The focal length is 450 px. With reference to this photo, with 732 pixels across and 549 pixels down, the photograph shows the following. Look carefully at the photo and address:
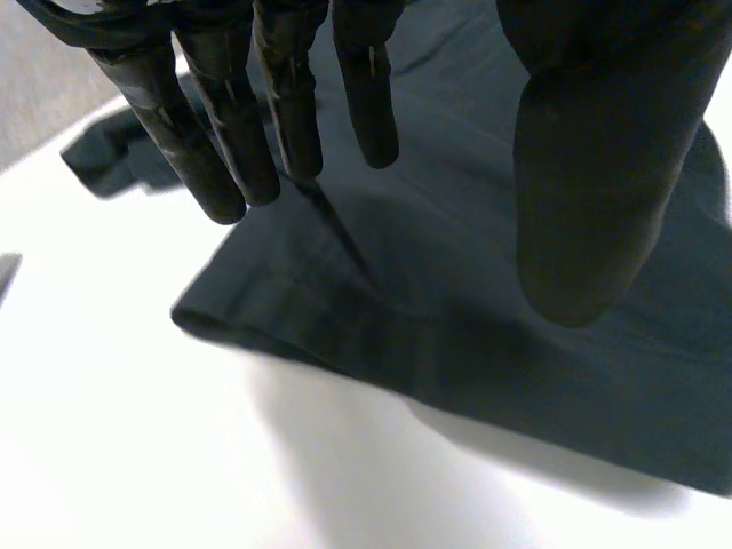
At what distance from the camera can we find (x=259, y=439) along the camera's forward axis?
23.1cm

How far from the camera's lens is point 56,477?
9.29 inches

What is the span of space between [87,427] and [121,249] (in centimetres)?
14.8

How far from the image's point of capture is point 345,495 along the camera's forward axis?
207 millimetres

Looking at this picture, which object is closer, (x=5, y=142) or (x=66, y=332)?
(x=66, y=332)

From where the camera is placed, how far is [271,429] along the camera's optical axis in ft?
0.76

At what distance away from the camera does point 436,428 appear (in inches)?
8.39

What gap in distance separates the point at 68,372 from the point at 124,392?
1.97 inches

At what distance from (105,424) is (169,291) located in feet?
0.30

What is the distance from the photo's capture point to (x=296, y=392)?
240 mm

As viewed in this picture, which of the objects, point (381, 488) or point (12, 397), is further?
point (12, 397)

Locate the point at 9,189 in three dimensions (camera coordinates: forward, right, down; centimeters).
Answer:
(53.9, -43.3, -10.8)

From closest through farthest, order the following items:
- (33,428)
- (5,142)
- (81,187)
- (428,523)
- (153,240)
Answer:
(428,523) → (33,428) → (153,240) → (81,187) → (5,142)

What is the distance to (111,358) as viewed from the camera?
0.28 m

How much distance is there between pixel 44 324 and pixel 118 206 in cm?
12.6

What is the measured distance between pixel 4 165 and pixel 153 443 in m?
0.58

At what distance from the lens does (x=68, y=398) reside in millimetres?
265

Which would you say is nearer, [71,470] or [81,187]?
[71,470]

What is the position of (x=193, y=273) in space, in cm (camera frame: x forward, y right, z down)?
(30.2, -11.7, -0.3)

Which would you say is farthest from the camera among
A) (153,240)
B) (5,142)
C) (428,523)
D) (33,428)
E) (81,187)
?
(5,142)

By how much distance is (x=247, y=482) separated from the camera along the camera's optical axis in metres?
0.22

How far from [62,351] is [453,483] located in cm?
25.8

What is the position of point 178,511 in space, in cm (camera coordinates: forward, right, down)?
(21.5, -9.1, 11.3)
